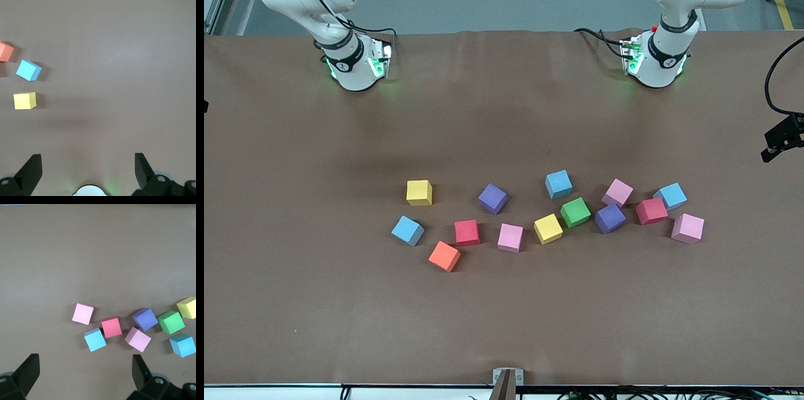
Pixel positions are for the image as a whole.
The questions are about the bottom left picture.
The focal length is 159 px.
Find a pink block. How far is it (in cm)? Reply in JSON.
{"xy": [138, 339], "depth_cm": 56.1}
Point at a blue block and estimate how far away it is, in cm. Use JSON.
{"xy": [95, 340], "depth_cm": 55.7}
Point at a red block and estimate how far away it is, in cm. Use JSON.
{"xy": [110, 327], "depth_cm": 55.8}
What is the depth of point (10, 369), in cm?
60.8
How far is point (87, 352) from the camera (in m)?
0.618
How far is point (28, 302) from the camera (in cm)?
60.1
